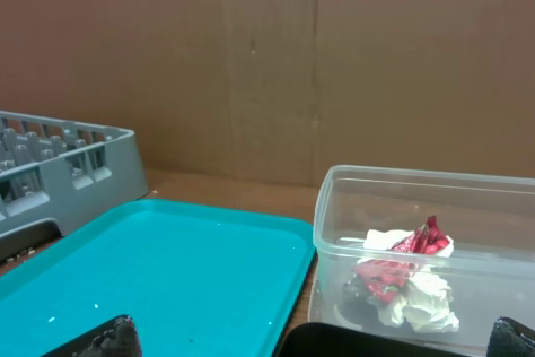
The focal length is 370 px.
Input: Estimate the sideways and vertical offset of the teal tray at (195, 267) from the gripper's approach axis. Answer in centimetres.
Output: 13.5 cm to the left, 17.2 cm down
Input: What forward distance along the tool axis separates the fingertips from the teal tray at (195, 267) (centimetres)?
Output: 27.8 cm
